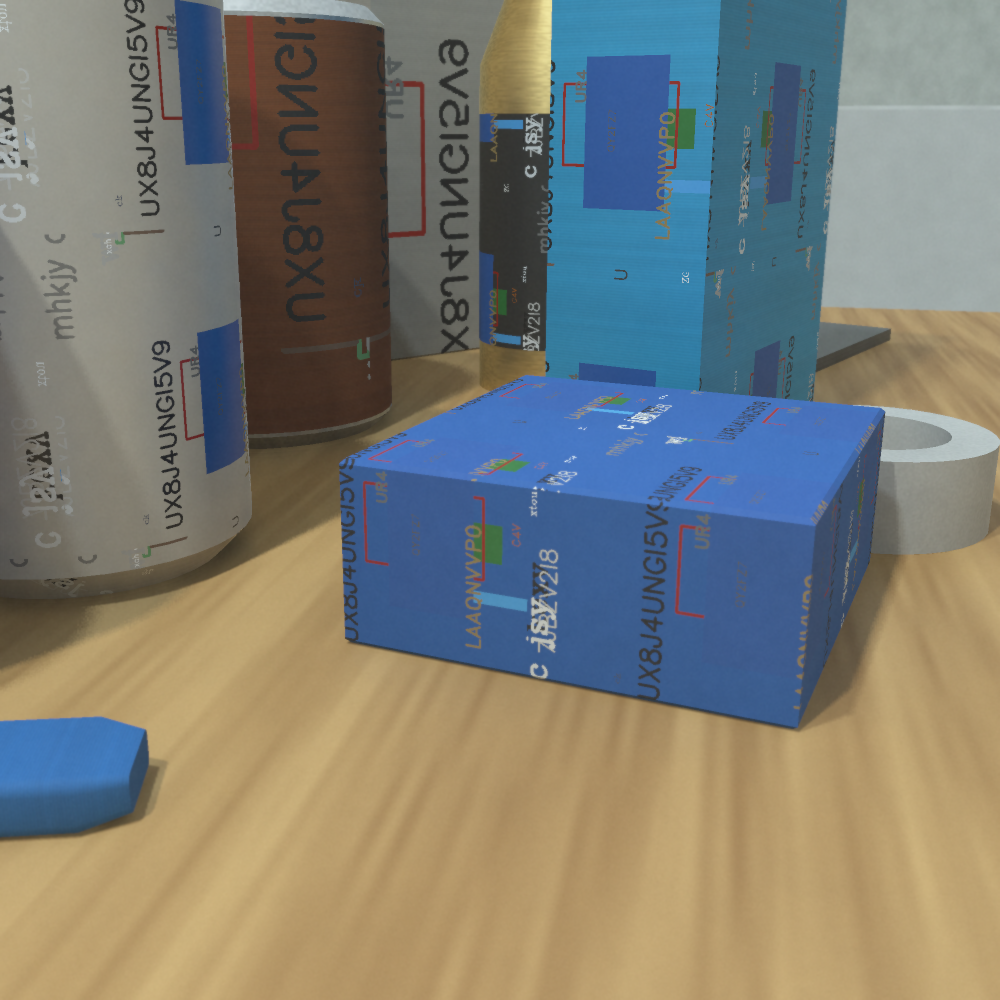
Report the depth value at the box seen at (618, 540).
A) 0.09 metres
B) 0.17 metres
B) 0.17 metres
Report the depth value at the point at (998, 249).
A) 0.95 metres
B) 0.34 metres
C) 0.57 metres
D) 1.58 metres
D) 1.58 metres
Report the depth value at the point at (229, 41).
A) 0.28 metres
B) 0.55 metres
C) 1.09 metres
A) 0.28 metres
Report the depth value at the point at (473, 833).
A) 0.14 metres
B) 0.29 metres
A) 0.14 metres
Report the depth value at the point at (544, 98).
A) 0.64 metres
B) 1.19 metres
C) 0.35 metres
C) 0.35 metres
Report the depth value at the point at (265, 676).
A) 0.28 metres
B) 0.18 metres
B) 0.18 metres
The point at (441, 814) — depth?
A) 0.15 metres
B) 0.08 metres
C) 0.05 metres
A) 0.15 metres
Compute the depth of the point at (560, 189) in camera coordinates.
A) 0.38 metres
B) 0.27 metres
B) 0.27 metres
